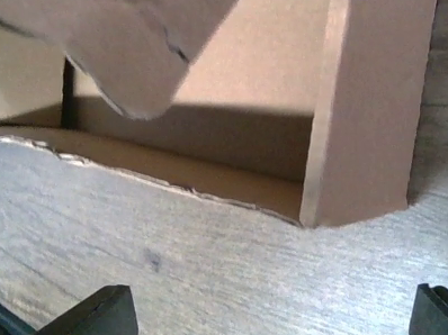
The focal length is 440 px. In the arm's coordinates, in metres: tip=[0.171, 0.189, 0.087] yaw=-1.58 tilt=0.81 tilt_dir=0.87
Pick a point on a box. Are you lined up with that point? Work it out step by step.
Box: at (289, 120)
Going straight down, the gripper lands at: (411, 258)
Offset right in the picture ≈ -0.051 m
Offset up in the picture ≈ 0.053 m
Picture right, in the arm's axes = (cos(yaw), sin(yaw)) = (cos(-1.58), sin(-1.58)) = (-0.009, -1.000)
Picture up, in the arm's axes = (-sin(yaw), cos(yaw)) = (1.000, -0.009)
Move = offset right × picture right + offset up × picture up = -0.051 × (-0.009, -1.000) + 0.053 × (1.000, -0.009) = (0.053, 0.051) m
Goal = tip + move = (0.171, 0.189) + (0.053, 0.051) = (0.224, 0.240) m
Length of the move = √(0.053² + 0.051²) = 0.074 m
Lined up (within 0.02 m)? 0.074 ≥ 0.02, so no
